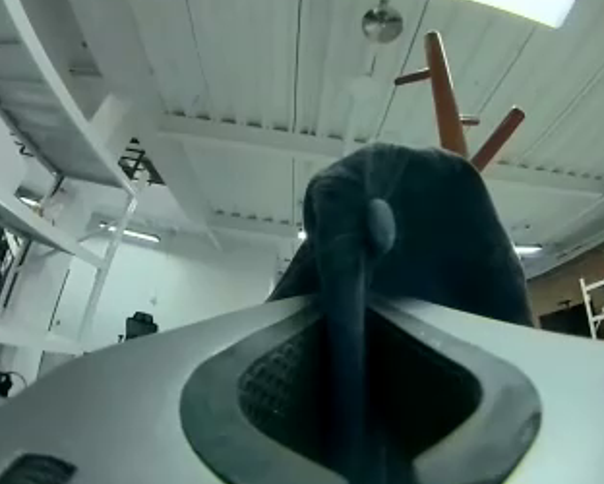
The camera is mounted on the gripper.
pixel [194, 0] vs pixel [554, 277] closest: pixel [194, 0]
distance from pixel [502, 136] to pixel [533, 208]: 12.1 feet
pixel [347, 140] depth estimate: 6.7 feet
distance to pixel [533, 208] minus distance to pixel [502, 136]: 8.7 feet
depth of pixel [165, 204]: 14.5 feet
